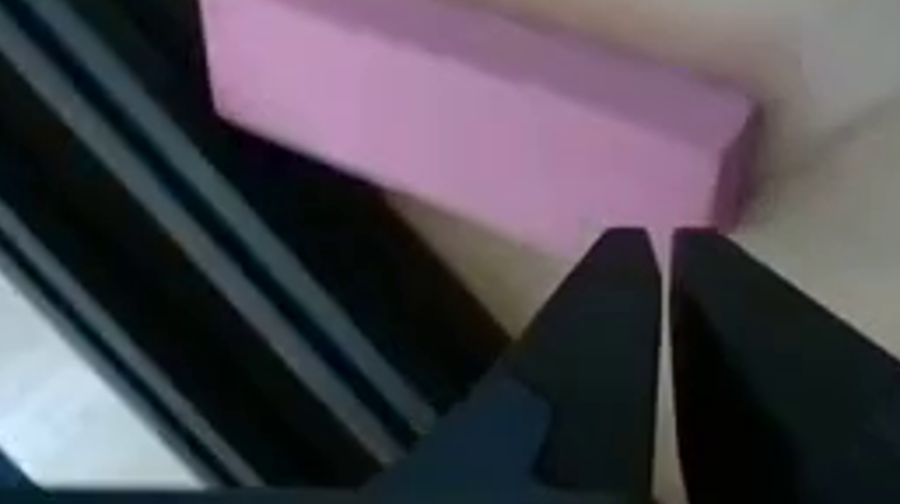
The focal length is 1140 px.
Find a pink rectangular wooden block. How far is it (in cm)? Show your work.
Location: (467, 106)
Endpoints: (435, 206), (497, 13)
Apparent size = √((497 − 435)² + (206 − 13)²) = 203 px
True size ≈ 2.7 cm
Depth = focal length × true size ÷ apparent size = 1140 × 2.7 ÷ 203 = 15.2 cm
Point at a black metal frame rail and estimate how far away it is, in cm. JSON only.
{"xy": [1, 117], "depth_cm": 20.3}
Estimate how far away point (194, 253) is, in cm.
18.3
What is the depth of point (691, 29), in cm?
13.9
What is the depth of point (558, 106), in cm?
13.6
